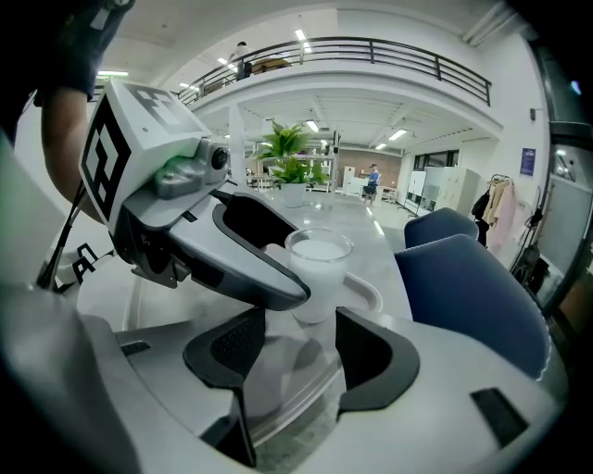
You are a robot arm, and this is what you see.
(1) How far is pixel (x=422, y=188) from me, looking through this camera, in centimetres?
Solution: 374.3 centimetres
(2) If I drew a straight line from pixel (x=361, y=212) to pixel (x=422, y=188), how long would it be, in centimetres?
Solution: 544.6 centimetres
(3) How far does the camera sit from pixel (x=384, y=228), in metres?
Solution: 3.069 metres
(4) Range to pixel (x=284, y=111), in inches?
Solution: 115.7 inches
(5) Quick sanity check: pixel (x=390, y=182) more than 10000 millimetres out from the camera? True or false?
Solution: false
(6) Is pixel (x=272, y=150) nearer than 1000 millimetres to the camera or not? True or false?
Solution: true
